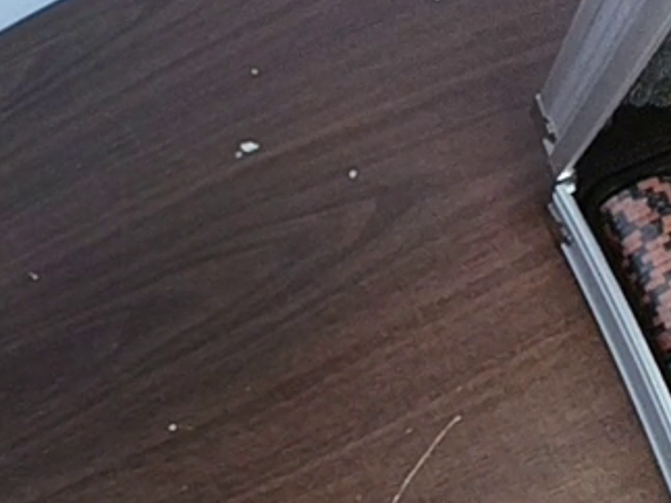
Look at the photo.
The camera depth at the surface at (341, 310) is 31 cm.
In camera coordinates, the surface at (352, 242) has a depth of 32 cm.
In camera coordinates, the surface at (418, 5) has a depth of 37 cm.
The distance of the surface at (460, 196) from the surface at (175, 487) is about 18 cm.
